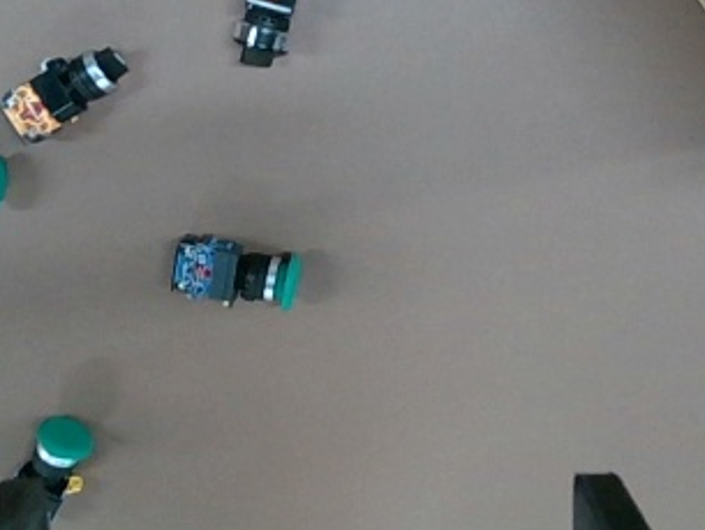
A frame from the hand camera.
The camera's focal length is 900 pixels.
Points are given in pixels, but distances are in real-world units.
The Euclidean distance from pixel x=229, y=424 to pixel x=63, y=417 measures 11.2 centimeters.
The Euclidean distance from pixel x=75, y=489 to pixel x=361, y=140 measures 31.0 centimeters.
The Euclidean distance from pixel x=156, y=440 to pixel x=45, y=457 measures 7.3 centimeters.
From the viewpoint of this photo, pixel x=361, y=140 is 57.2 centimeters away.
